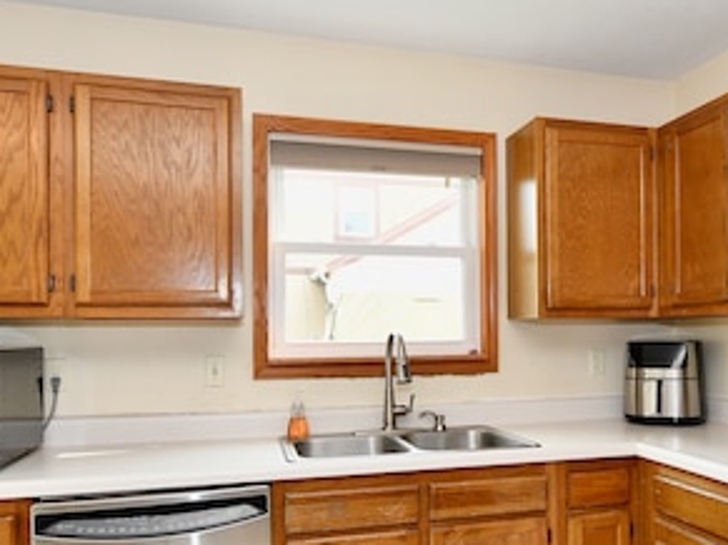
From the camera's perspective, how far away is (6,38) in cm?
276

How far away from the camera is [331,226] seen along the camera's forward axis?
2.98 m

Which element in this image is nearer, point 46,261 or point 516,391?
point 46,261

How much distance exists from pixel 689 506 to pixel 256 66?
2.25 metres

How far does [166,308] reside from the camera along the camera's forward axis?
2.44 metres

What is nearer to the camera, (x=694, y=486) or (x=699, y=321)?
(x=694, y=486)

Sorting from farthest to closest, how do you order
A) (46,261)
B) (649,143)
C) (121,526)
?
1. (649,143)
2. (46,261)
3. (121,526)

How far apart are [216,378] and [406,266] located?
0.90 meters

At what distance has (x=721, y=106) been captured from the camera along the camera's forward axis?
2493 mm

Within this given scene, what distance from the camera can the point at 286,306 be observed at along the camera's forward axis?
114 inches

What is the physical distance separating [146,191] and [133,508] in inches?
40.2

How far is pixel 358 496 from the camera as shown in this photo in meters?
2.17

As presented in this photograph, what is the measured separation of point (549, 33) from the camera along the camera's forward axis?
284 centimetres

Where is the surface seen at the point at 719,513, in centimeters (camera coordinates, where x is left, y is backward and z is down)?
(-105, -193, 71)

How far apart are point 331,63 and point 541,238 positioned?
110 centimetres

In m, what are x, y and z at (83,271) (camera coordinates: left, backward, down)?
(0.87, -2.40, 0.01)

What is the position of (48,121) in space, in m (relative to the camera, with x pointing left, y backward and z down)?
(0.97, -2.42, -0.46)

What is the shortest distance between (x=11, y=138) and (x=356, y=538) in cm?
164

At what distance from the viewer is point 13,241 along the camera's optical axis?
2365 millimetres

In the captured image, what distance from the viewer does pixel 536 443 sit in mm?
2394

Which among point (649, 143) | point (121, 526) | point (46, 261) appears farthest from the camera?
point (649, 143)

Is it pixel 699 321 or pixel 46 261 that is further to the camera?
pixel 699 321

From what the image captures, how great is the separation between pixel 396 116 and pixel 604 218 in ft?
3.12
